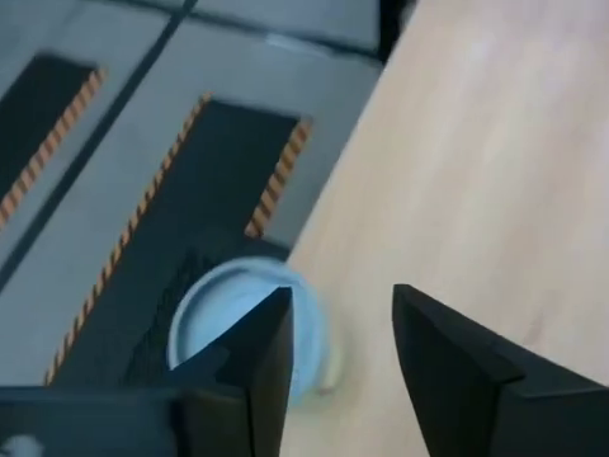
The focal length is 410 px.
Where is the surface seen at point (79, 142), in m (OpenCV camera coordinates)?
(-0.767, -0.291, 1.390)

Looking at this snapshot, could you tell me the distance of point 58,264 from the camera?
1182 millimetres

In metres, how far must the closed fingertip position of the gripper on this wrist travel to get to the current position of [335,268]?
0.149

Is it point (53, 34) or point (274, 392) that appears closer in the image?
point (274, 392)

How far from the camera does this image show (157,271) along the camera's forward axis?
0.990 metres

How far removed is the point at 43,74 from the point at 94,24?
30.4cm

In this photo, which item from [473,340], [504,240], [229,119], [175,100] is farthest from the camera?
[175,100]

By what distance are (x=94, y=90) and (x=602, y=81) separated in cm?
164.4

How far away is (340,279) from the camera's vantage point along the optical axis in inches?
10.03

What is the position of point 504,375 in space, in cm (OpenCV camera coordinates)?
(3.0, 2.2, 6.0)

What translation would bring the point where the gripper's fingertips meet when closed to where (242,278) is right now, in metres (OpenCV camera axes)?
(-0.038, 0.003, 0.081)

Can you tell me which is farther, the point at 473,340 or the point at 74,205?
the point at 74,205

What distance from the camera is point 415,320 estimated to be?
8.8 centimetres

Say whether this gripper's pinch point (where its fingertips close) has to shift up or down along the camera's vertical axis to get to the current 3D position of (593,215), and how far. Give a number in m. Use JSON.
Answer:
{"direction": "up", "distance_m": 0.028}

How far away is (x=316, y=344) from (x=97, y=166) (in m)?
1.339

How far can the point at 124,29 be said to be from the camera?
1.641 metres

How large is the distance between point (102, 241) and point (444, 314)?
4.102 ft

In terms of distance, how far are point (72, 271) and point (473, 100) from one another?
119.1 cm

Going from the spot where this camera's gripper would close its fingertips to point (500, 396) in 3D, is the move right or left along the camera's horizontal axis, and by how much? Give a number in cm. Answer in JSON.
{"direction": "right", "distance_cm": 1.8}

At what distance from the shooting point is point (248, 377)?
60mm

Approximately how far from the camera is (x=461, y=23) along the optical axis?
12.02 inches

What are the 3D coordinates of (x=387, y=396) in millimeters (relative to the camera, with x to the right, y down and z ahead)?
(46, 93, 225)

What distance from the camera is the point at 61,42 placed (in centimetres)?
170.5

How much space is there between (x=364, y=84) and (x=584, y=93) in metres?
1.024

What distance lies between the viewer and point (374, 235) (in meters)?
0.260

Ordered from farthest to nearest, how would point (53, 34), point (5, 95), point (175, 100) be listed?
point (53, 34) → point (5, 95) → point (175, 100)

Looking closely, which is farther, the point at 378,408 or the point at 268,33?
the point at 268,33
